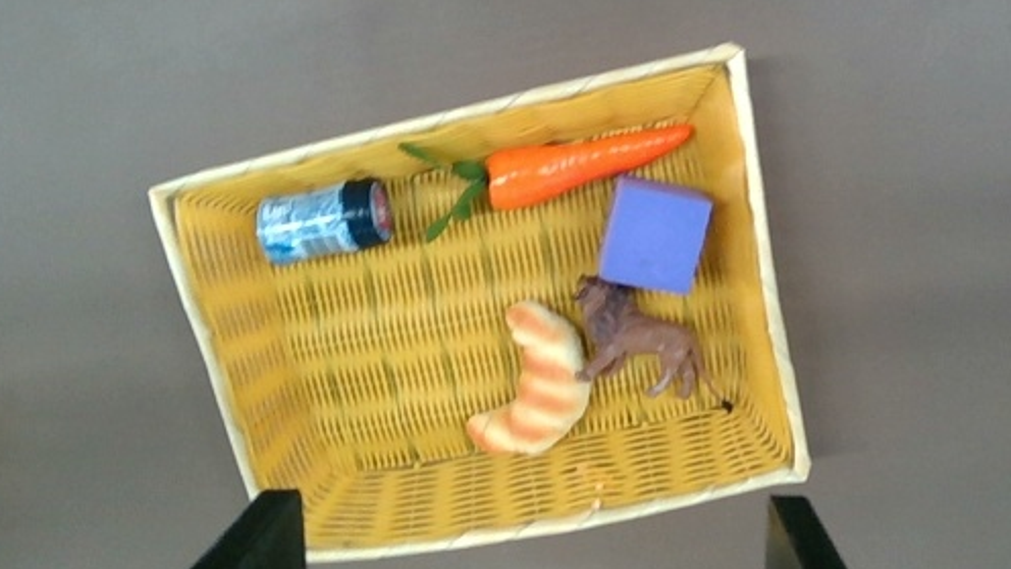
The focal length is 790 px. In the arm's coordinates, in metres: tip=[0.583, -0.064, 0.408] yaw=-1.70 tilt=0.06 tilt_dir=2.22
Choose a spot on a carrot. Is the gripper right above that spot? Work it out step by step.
Carrot: at (520, 176)
Where the gripper would land: (601, 218)
Offset right in the image ~ -0.052 m
Offset up in the image ~ 0.034 m
Image right, in the arm's axes = (cos(yaw), sin(yaw)) = (cos(-1.70), sin(-1.70)) = (-0.129, -0.992)
Image up, in the arm's axes = (-sin(yaw), cos(yaw)) = (0.992, -0.129)
Move = offset right * image right + offset up * image up = -0.052 * (-0.129, -0.992) + 0.034 * (0.992, -0.129) = (0.040, 0.047) m
Goal = tip + move = (0.583, -0.064) + (0.040, 0.047) = (0.623, -0.017) m
Length of the move = sqrt(0.040**2 + 0.047**2) = 0.062 m
Lined up (within 0.02 m)? 0.062 >= 0.02, so no
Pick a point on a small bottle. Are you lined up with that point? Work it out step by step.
Small bottle: at (343, 217)
Where the gripper would land: (601, 218)
Offset right in the image ~ -0.168 m
Offset up in the image ~ 0.008 m
Image right, in the arm's axes = (cos(yaw), sin(yaw)) = (cos(-1.70), sin(-1.70)) = (-0.129, -0.992)
Image up, in the arm's axes = (-sin(yaw), cos(yaw)) = (0.992, -0.129)
Move = offset right * image right + offset up * image up = -0.168 * (-0.129, -0.992) + 0.008 * (0.992, -0.129) = (0.030, 0.166) m
Goal = tip + move = (0.583, -0.064) + (0.030, 0.166) = (0.613, 0.102) m
Length of the move = sqrt(0.030**2 + 0.166**2) = 0.169 m
Lined up (within 0.02 m)? 0.169 >= 0.02, so no
